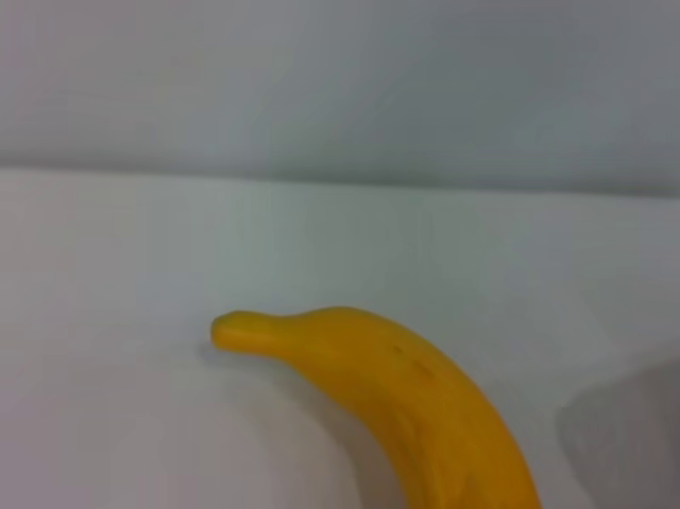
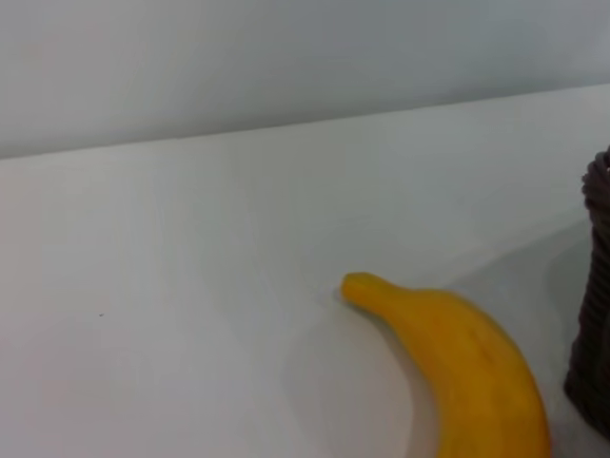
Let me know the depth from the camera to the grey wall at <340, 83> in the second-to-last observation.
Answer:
It's 35.9 centimetres away.
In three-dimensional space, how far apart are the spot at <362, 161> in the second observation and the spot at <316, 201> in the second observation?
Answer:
Approximately 5.4 centimetres.
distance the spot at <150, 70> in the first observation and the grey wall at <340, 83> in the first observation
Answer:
approx 10.1 centimetres
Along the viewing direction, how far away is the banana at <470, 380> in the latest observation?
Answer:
Close to 23.2 centimetres.
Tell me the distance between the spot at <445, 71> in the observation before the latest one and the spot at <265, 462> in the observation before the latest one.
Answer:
My estimate is 24.5 centimetres.
